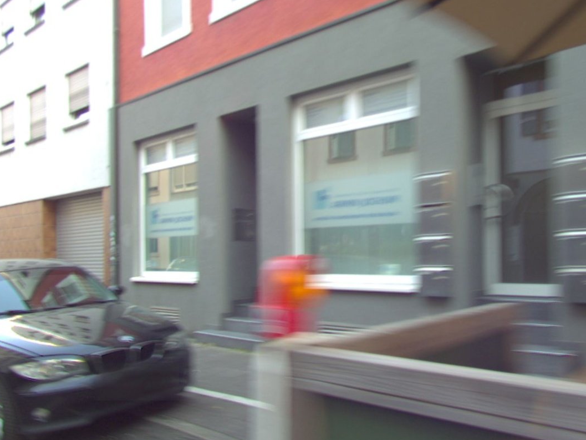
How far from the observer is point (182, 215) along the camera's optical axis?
9.50 metres

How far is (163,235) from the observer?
10.1 metres

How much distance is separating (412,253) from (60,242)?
979cm

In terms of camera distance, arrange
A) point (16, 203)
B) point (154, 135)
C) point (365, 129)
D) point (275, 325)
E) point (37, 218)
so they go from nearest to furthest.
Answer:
1. point (365, 129)
2. point (275, 325)
3. point (154, 135)
4. point (37, 218)
5. point (16, 203)

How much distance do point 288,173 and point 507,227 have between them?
114 inches

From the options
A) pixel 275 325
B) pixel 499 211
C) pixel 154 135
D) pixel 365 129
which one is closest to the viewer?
pixel 499 211

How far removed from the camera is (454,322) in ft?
18.5

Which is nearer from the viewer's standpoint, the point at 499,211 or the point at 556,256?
the point at 556,256

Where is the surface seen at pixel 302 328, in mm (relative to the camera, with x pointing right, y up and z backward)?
(128, -1376, -7128)

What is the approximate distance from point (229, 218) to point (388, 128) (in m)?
2.92

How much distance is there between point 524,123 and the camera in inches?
234

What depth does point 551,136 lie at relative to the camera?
18.5 feet

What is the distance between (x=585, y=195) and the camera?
4766mm

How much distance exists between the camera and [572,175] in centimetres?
482

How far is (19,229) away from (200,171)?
694cm

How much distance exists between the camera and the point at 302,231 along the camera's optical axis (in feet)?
24.5

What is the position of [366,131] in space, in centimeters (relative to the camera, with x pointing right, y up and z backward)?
(94, 109, -707)

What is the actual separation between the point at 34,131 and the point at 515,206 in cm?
1202

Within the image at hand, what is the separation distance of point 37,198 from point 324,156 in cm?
869

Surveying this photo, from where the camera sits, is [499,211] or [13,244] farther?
[13,244]

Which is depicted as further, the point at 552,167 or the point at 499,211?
the point at 499,211

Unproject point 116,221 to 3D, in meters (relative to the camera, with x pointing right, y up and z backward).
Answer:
(-3.29, -0.03, -10.58)

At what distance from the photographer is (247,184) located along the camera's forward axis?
8.89m
